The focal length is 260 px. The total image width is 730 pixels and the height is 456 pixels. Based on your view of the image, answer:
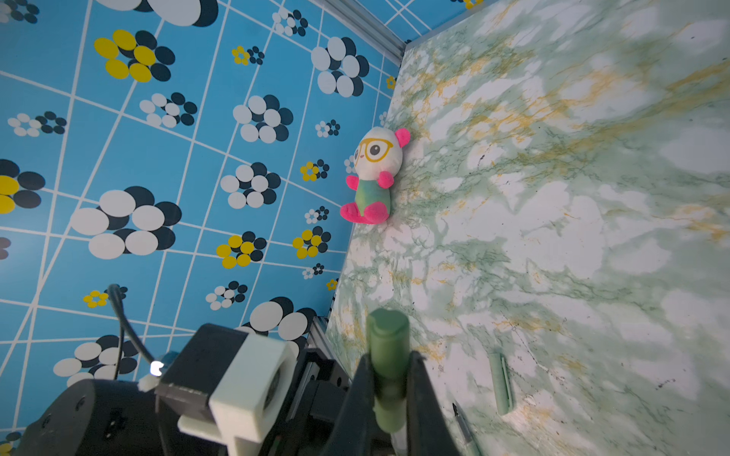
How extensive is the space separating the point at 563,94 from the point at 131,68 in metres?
0.67

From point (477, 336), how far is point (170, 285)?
0.60 m

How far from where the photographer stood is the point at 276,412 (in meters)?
0.12

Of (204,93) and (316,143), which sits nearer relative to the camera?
(204,93)

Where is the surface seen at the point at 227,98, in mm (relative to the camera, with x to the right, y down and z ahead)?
(-324, -235, 518)

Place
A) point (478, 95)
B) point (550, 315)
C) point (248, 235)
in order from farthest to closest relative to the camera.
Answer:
1. point (248, 235)
2. point (478, 95)
3. point (550, 315)

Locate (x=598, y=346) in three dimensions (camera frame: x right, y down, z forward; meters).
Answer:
(0.194, 0.108, 0.233)

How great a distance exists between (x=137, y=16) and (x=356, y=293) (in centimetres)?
61.0

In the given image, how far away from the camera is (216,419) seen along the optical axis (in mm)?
107

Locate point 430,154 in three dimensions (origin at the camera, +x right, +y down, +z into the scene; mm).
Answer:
(82, -116, 473)

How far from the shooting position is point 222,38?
1.622 feet

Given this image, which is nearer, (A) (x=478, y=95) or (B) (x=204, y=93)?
(A) (x=478, y=95)

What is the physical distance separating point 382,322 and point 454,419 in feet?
1.10

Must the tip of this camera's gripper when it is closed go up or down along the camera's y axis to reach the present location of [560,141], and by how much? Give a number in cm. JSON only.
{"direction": "up", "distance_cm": 13.8}

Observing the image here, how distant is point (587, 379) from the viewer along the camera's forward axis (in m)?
0.23

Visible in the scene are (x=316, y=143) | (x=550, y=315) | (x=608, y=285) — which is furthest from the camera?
(x=316, y=143)

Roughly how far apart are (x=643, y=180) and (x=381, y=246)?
39.8 cm

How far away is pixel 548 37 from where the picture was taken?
1.098 ft

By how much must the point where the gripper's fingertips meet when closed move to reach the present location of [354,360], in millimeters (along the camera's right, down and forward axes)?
(-63, 220, 435)

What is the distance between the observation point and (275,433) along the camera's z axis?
0.512 ft

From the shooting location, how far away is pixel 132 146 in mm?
455

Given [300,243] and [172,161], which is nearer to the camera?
[172,161]

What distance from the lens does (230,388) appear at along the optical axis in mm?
105

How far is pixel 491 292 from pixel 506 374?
0.09 meters

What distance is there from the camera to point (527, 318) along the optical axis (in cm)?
28.5

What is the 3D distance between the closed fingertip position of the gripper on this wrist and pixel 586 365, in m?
0.25

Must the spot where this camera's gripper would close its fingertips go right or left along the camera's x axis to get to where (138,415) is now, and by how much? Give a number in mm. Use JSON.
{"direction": "left", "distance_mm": 147}
